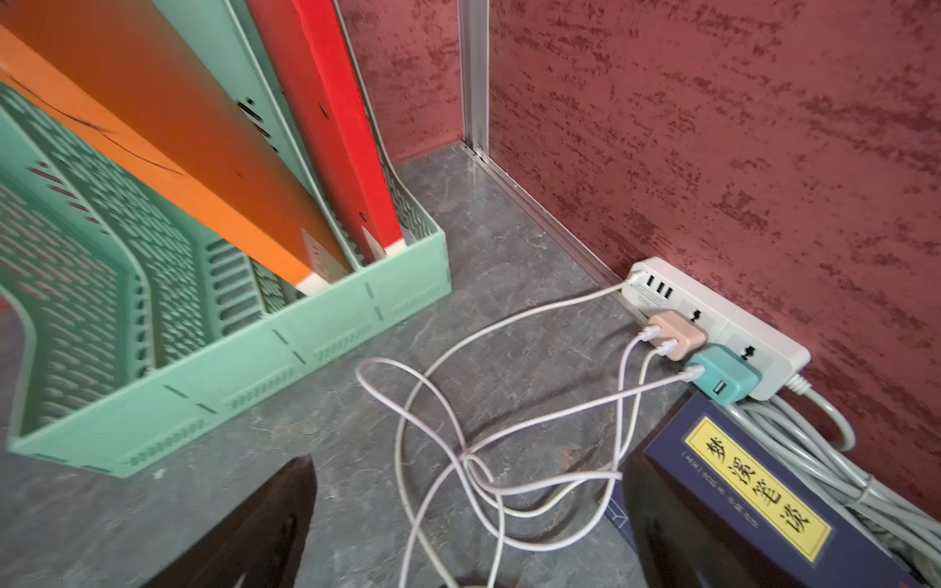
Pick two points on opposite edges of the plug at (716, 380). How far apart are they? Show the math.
Physical size ≈ 4.3 cm
Opposite edges: (706, 395), (736, 355)
Apparent size = sqrt((736 - 706)^2 + (395 - 355)^2) = 50 px
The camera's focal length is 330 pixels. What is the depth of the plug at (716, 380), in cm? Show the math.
Distance from the camera = focal length * physical size / apparent size = 330 * 4.3 / 50 = 28.4 cm
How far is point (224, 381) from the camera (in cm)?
27.4
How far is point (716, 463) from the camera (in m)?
0.26
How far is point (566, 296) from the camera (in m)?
0.37
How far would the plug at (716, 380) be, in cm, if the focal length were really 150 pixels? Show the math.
Distance from the camera = focal length * physical size / apparent size = 150 * 4.3 / 50 = 12.9 cm
